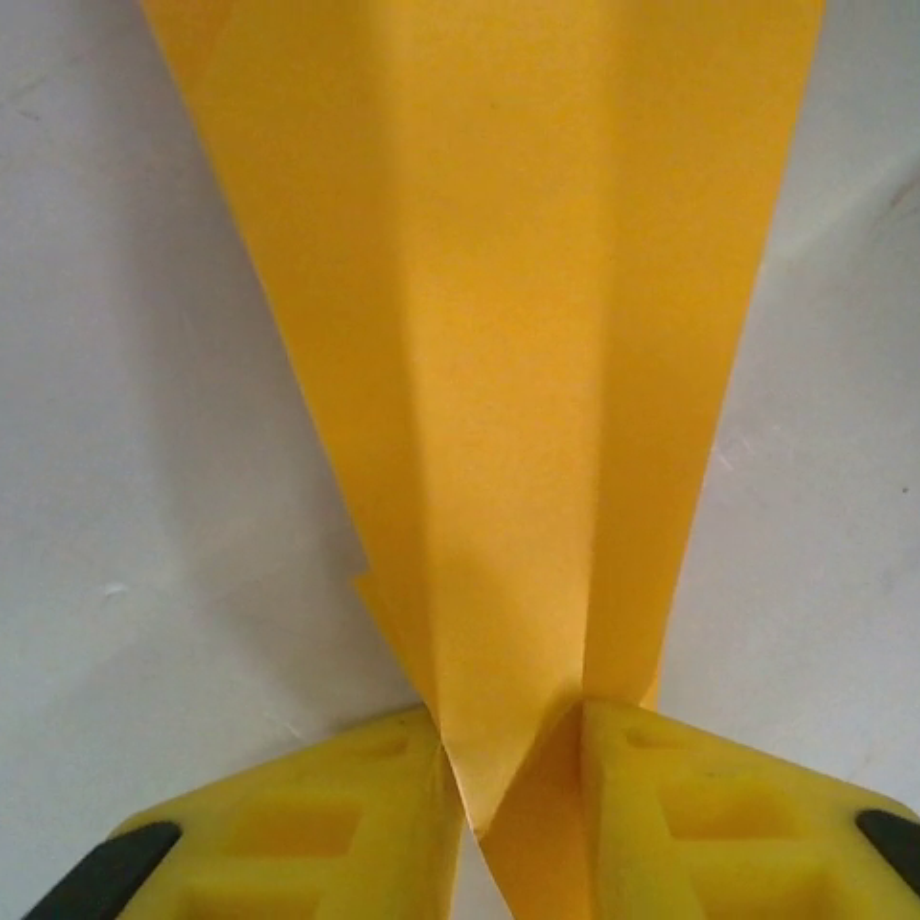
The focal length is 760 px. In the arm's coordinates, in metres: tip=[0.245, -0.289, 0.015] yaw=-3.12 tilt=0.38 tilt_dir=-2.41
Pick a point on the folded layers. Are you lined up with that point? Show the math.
Folded layers: pixel (524, 384)
Spot straight below the gripper: (517, 739)
Offset right in the picture ≈ -0.002 m
Offset up in the picture ≈ 0.045 m
Picture right, in the arm's axes = (cos(yaw), sin(yaw)) = (cos(-3.12), sin(-3.12)) = (-1.000, -0.022)
Picture up, in the arm's axes = (-sin(yaw), cos(yaw)) = (0.022, -1.000)
Move = offset right * picture right + offset up * picture up = -0.002 * (-1.000, -0.022) + 0.045 * (0.022, -1.000) = (0.003, -0.045) m
Target = tip + move = (0.245, -0.289) + (0.003, -0.045) = (0.248, -0.334) m
Length of the move = sqrt(0.003^2 + (-0.045)^2) = 0.045 m
Lined up (within 0.02 m)? 0.045 >= 0.02, so no
